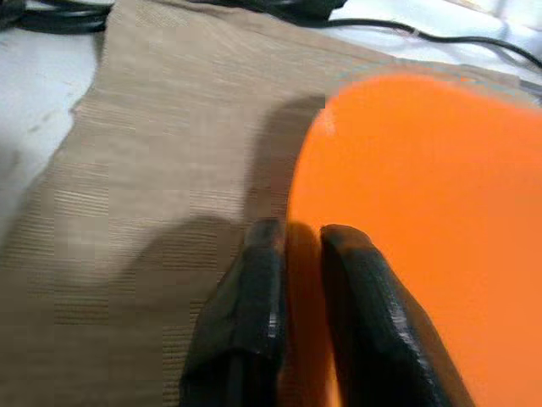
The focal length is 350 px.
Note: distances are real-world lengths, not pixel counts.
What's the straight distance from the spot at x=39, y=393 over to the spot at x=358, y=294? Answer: About 0.076 meters, straight-line.
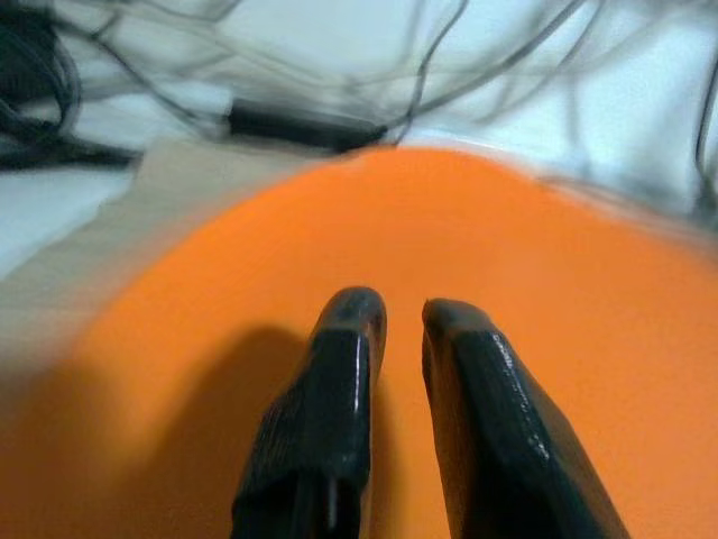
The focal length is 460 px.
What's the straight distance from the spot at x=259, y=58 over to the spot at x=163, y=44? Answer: About 0.085 meters, straight-line.
